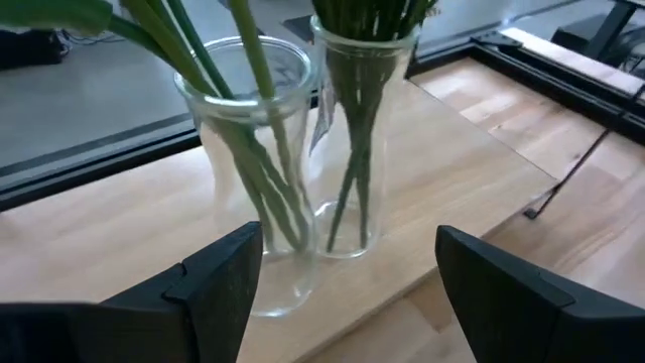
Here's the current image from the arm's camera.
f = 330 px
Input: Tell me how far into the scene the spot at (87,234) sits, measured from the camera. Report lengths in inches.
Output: 9.1
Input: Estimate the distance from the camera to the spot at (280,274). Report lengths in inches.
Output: 8.4
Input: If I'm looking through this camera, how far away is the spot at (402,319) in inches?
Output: 9.4
